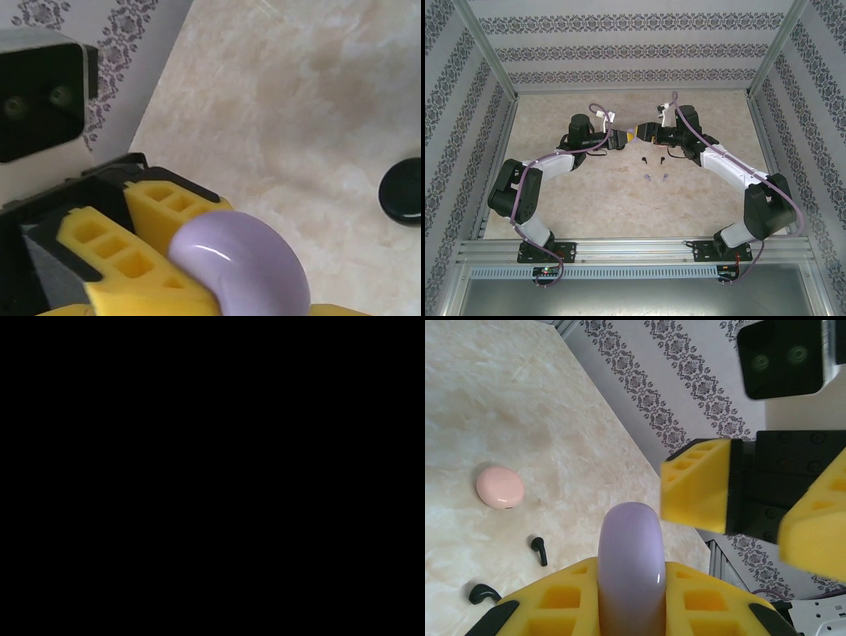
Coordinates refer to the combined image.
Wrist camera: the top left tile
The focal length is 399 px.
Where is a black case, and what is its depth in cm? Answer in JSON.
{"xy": [417, 191], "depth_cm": 26.4}
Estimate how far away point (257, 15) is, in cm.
52.2
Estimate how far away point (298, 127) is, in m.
0.40
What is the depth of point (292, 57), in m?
0.44
